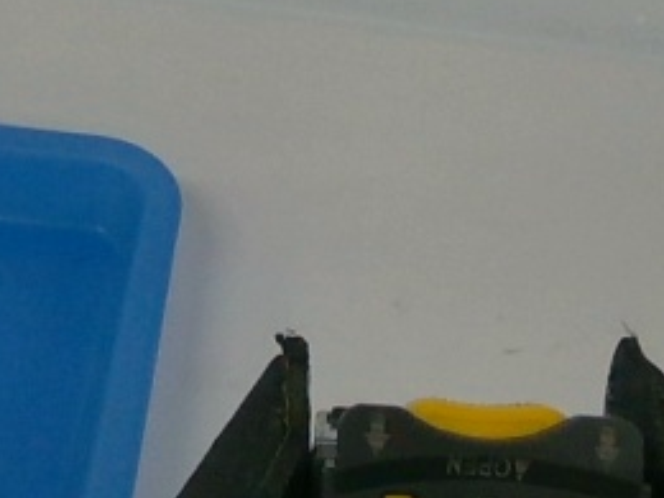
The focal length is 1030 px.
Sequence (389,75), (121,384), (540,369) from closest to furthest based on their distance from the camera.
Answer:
1. (121,384)
2. (540,369)
3. (389,75)

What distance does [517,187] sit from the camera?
46.5 cm

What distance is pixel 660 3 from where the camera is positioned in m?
0.560

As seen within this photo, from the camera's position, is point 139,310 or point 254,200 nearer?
point 139,310

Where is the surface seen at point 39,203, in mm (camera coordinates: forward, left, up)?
(399, 112, 18)

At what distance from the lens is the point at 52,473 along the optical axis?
33.2 cm

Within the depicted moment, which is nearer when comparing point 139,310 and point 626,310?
point 139,310

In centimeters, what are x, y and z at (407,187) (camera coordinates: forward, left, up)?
(45.4, -3.4, 2.7)

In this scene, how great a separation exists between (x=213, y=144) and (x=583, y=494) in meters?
0.380

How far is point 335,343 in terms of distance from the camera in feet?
1.269

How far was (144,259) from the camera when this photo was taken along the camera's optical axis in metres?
0.360

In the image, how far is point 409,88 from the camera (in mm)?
506

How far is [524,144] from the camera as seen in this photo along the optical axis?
488 millimetres

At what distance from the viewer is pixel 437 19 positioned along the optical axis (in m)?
0.557

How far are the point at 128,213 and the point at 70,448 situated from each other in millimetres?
93

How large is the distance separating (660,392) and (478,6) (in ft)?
1.621

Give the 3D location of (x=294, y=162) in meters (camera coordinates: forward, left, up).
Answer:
(0.453, 0.016, 0.038)

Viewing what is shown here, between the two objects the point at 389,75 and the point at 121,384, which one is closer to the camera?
the point at 121,384

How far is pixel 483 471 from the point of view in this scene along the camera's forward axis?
88mm

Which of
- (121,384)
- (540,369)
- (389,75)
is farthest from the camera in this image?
(389,75)

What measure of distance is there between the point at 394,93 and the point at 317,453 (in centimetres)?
42.2

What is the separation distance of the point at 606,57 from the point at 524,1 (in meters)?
0.054

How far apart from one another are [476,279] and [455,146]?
0.273 feet
